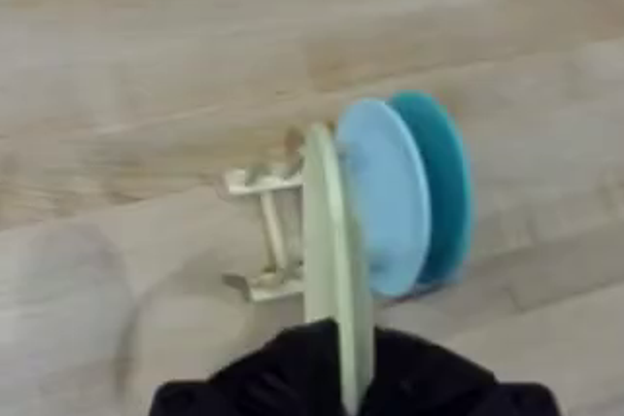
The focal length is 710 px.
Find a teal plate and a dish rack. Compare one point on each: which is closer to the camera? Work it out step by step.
Teal plate: pixel (440, 168), depth ~ 39.1 cm
Dish rack: pixel (275, 226), depth ~ 45.9 cm
Compare the depths: 39.1 < 45.9
Closer: teal plate
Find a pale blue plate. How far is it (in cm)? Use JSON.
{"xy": [387, 197], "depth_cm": 41.0}
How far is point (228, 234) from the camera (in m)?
0.459
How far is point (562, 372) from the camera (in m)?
0.507
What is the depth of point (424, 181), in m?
0.368
